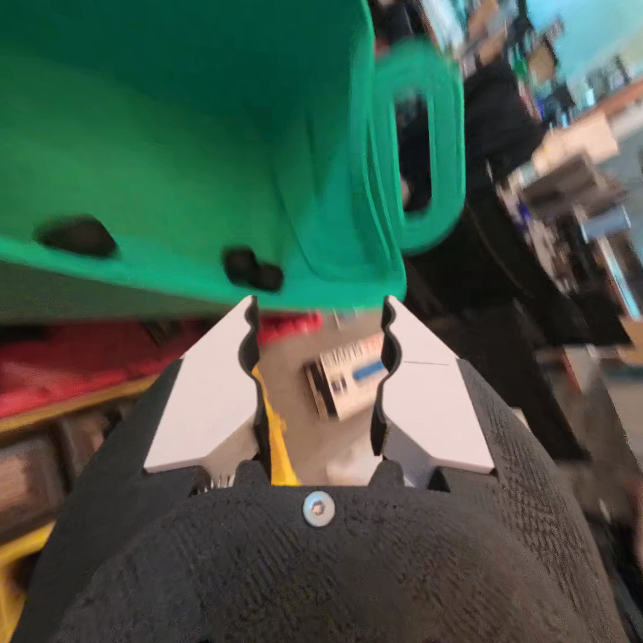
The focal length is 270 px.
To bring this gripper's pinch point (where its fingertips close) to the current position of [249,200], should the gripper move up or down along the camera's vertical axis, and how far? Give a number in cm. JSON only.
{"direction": "up", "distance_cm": 18.2}

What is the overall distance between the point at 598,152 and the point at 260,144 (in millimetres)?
2725

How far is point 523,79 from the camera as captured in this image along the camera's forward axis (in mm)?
3119

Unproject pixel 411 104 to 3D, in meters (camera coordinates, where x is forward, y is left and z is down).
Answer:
(2.027, -0.678, -1.629)

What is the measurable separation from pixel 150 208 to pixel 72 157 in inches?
3.43

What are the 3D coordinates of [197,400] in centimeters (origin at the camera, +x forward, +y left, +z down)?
(7.7, 3.5, 2.3)

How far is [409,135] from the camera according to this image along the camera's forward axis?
1.644m

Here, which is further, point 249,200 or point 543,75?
point 543,75

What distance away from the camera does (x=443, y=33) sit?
2053mm

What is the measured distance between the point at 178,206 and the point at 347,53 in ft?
0.899

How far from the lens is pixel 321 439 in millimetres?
507

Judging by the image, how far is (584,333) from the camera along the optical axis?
1538mm

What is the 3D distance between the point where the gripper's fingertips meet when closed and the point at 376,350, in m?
0.428

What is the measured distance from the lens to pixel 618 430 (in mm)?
4443

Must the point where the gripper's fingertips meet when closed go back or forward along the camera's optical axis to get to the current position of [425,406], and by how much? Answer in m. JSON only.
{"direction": "back", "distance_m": 0.079}

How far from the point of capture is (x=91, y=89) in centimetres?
31.4

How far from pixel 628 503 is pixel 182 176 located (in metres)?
6.009

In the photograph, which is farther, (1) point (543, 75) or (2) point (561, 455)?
(1) point (543, 75)

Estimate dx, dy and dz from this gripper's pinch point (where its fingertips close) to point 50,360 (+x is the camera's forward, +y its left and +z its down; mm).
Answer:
(174, 329, 61)

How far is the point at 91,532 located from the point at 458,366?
99 millimetres

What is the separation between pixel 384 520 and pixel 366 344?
20.02 inches

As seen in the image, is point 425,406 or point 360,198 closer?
point 425,406

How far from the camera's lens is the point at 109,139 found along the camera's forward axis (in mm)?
333

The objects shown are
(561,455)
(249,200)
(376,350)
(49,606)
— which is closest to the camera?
(49,606)

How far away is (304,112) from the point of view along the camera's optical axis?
0.338 m

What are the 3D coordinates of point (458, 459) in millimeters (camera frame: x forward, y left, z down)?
(62, -31, 32)

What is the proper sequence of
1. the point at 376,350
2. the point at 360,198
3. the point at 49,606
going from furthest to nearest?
1. the point at 376,350
2. the point at 360,198
3. the point at 49,606
